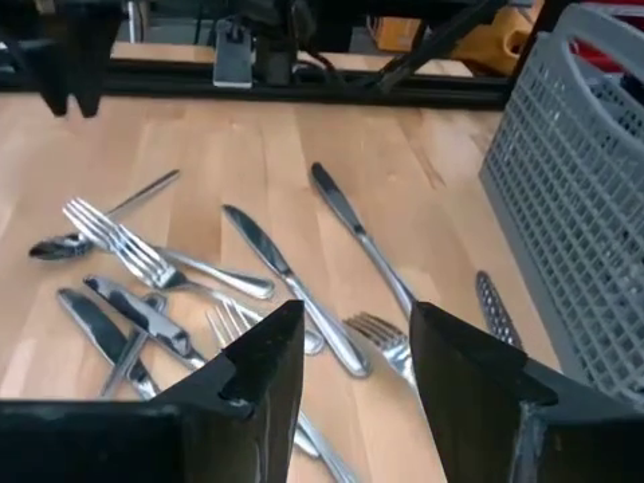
A straight line from the surface at (262, 459) to the surface at (464, 83) would be 70.2 cm long.
The 3D distance between the surface at (310, 205) and the surface at (273, 66) comes to 23.5 cm.
Between the surface at (273, 66) and the surface at (384, 329), the one more in the foreground is the surface at (384, 329).
Along the camera's viewing axis, the surface at (164, 113) is 53.4 cm out.
Measured from the camera, the farther of the surface at (430, 287) and the surface at (262, 459) is the surface at (430, 287).
Measured from the camera, the surface at (310, 205) is 44.5 cm away.
